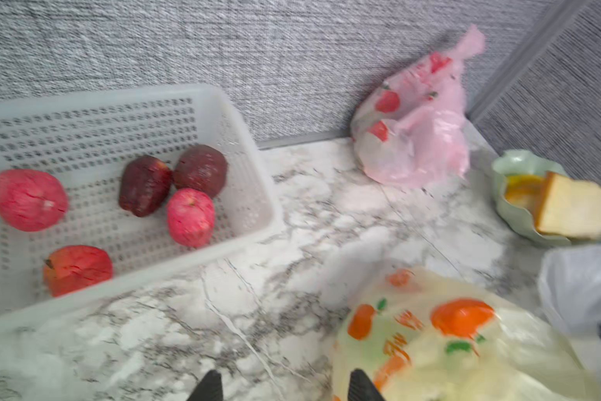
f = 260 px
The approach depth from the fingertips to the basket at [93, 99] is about 12.4 inches.
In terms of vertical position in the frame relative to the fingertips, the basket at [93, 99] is further up.
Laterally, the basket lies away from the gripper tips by 9.6 inches left.
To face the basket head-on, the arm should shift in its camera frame up.
